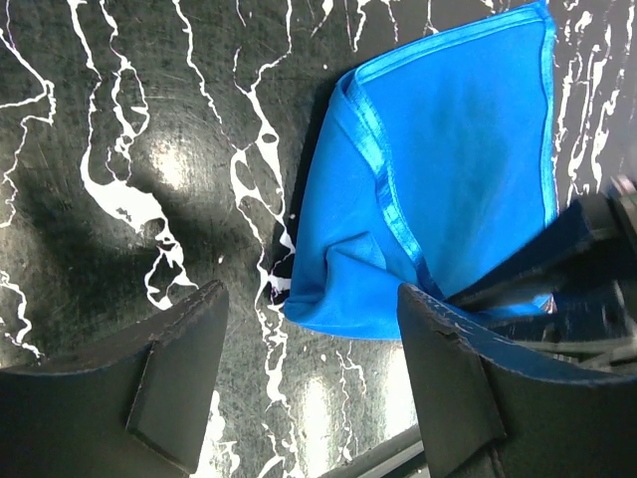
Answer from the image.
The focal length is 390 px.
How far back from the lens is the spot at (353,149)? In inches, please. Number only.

7.2

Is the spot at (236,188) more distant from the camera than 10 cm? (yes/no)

yes

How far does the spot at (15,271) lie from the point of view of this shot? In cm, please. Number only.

13.0

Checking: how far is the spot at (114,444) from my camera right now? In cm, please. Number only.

6.5

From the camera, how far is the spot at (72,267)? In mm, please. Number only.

139

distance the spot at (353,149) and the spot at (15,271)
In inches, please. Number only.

5.6

